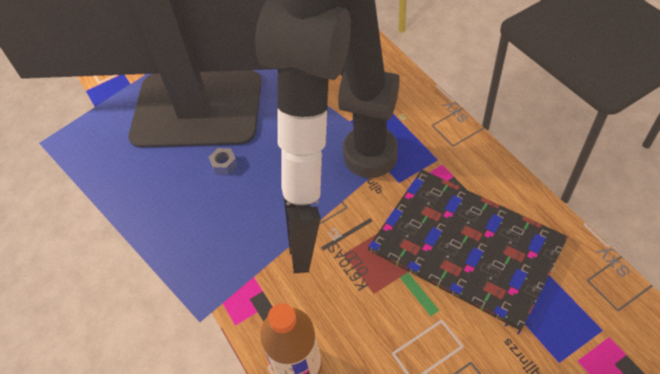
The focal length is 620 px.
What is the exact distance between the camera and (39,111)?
94.09 inches

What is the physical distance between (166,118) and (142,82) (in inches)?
4.27

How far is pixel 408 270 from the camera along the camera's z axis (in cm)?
88.3

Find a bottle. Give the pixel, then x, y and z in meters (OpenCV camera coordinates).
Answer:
[290, 341], at (-0.044, 0.175, 0.699)

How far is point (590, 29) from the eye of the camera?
1790 millimetres

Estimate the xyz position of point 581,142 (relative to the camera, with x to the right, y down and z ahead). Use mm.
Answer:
(868, -154, 2135)

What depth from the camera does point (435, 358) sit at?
2.666ft

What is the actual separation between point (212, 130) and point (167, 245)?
0.22 metres

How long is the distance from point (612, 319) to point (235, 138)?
0.63 m

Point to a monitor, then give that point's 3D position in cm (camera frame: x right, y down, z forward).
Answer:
(150, 48), at (-27.2, -20.9, 93.8)

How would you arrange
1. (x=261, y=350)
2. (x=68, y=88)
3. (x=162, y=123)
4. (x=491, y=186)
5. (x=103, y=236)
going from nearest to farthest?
(x=261, y=350)
(x=491, y=186)
(x=162, y=123)
(x=103, y=236)
(x=68, y=88)

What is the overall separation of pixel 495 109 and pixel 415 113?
4.205ft

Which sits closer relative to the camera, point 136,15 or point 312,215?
point 312,215

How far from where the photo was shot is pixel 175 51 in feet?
3.09

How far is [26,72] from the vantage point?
102.0 centimetres

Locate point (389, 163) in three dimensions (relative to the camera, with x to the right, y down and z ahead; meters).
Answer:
(0.093, -0.037, 0.965)

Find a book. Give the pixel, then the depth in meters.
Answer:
(470, 247), 0.890 meters

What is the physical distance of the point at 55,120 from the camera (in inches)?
92.85

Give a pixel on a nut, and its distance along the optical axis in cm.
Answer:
(222, 156), 101.8 cm

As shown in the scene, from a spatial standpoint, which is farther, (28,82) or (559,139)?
(28,82)

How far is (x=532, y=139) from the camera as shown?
215.6 cm
